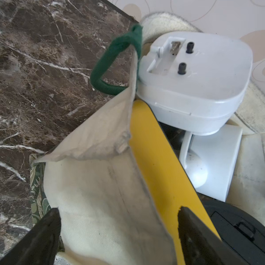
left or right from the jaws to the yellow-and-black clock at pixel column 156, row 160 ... right
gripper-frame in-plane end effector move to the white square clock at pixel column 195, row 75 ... 63 millimetres right / 72 millimetres up
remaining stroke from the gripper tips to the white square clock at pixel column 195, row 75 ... 66 millimetres
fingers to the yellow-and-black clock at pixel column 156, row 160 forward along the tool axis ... 28 millimetres
